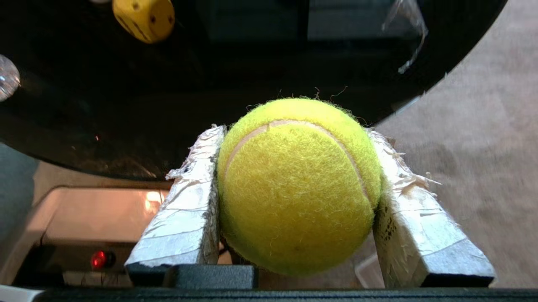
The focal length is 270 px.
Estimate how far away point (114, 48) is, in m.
0.345
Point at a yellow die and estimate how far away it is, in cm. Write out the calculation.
Position in the image: (144, 16)
Opposite edges: (118, 21), (174, 21)
Apparent size = 174 − 118 = 56 px
Real size ≈ 6.3 cm
Depth = focal length × real size / apparent size = 270 × 6.3 / 56 = 30.4 cm
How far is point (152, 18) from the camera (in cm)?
31.0
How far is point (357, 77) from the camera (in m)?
0.308
